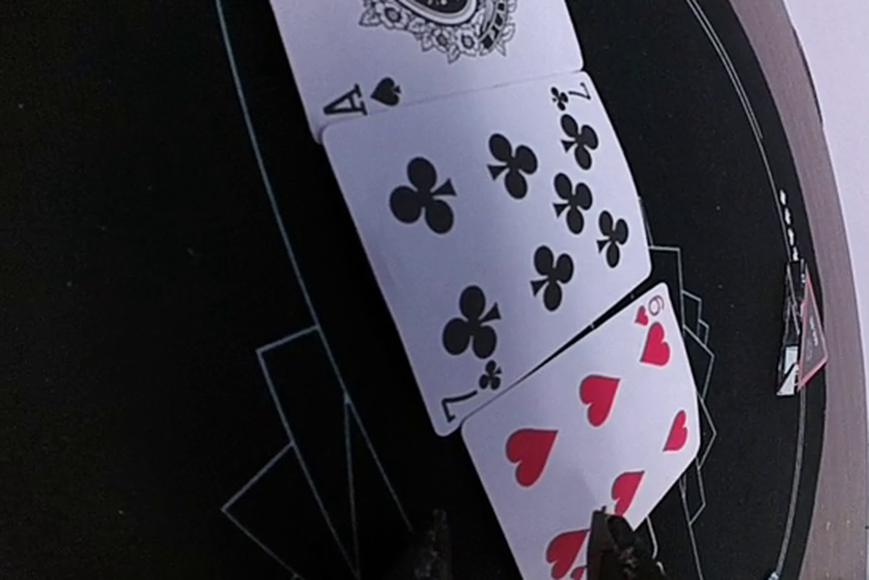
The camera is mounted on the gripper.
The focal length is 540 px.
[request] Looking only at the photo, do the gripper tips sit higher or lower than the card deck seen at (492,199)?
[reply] The gripper tips are lower in the photo.
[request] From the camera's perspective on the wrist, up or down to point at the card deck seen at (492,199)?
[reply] The answer is up.
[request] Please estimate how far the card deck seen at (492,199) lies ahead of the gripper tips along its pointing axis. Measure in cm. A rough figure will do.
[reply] Around 5 cm to go.
